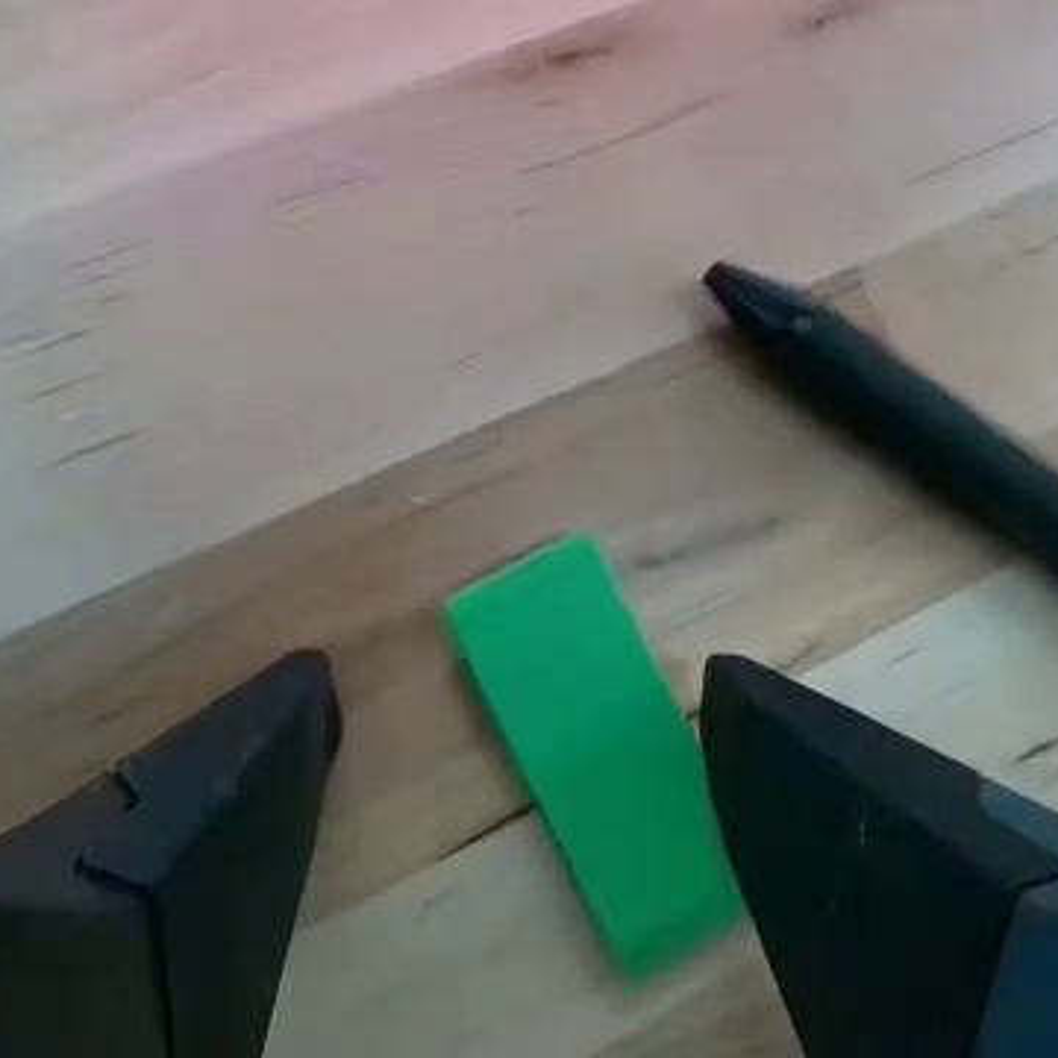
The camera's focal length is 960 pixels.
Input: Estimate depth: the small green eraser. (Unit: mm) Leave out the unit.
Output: 104
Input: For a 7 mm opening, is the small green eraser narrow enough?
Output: nope
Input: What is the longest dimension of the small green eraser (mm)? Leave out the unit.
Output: 46
